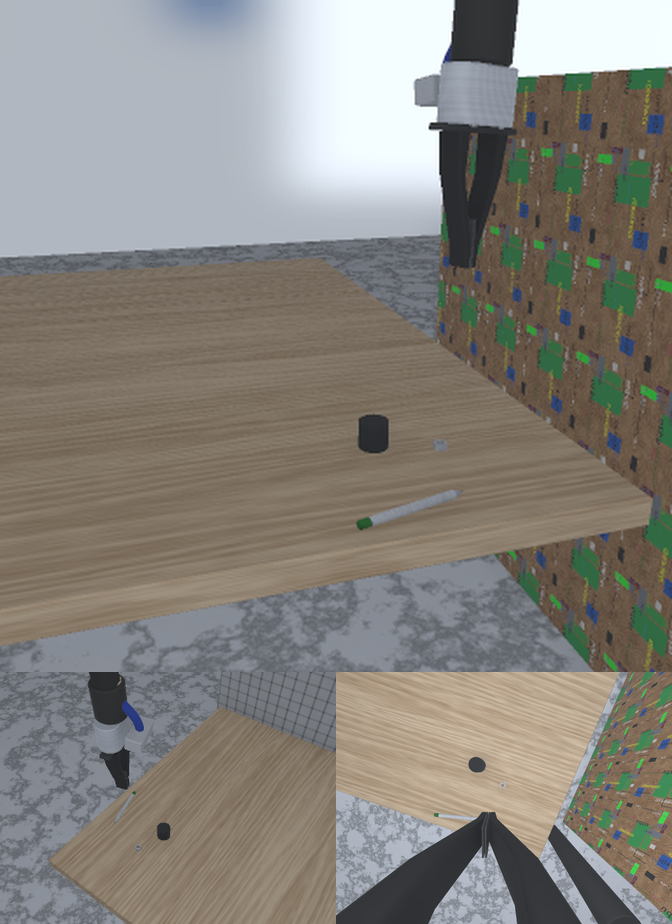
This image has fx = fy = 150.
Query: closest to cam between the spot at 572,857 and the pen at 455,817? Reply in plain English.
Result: The nearer one is the pen at 455,817.
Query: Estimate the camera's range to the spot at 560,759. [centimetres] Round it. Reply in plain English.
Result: Approximately 32 cm.
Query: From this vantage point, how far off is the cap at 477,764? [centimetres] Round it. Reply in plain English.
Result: It's about 30 cm away.
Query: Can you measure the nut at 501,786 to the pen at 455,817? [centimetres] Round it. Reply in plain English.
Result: roughly 13 cm
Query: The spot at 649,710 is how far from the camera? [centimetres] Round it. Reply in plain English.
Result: The depth is 59 cm.
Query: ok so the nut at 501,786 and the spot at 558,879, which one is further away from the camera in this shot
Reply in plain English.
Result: The spot at 558,879 is further away.
